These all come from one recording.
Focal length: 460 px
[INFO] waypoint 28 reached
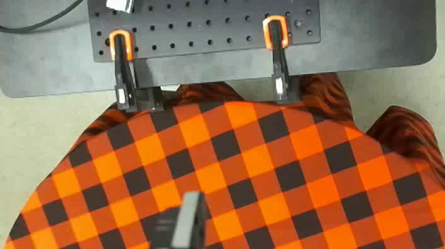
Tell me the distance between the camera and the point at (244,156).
The point at (244,156) is at a depth of 0.721 m.
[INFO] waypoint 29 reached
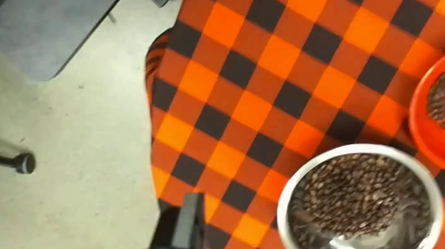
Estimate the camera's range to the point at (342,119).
The point at (342,119) has a depth from the camera of 0.605 m.
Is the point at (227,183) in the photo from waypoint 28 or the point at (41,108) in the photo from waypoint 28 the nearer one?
The nearer to the camera, of the point at (227,183) in the photo from waypoint 28 and the point at (41,108) in the photo from waypoint 28, is the point at (227,183) in the photo from waypoint 28.
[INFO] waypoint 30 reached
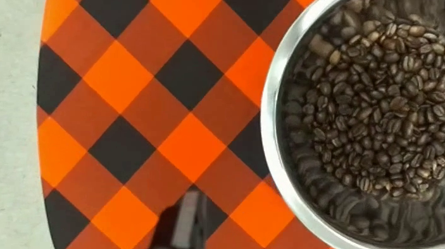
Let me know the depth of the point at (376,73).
The point at (376,73) is at a depth of 0.344 m.
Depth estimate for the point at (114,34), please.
The estimated depth of the point at (114,34) from the camera is 0.372 m.
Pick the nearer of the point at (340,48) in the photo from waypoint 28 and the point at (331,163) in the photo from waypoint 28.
Between the point at (340,48) in the photo from waypoint 28 and the point at (331,163) in the photo from waypoint 28, the one more in the foreground is the point at (340,48) in the photo from waypoint 28.
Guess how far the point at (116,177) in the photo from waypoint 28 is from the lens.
Relative to the camera, the point at (116,177) in the photo from waypoint 28 sits at a depth of 0.770 m.
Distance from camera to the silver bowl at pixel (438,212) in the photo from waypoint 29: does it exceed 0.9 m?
No.
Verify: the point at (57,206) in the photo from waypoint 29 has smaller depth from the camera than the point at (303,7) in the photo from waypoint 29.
No.
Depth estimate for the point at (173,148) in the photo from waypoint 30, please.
The depth of the point at (173,148) in the photo from waypoint 30 is 0.375 m.
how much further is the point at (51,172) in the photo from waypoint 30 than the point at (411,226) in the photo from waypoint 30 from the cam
Relative to the point at (411,226) in the photo from waypoint 30, the point at (51,172) in the photo from waypoint 30 is further back by 0.051 m.
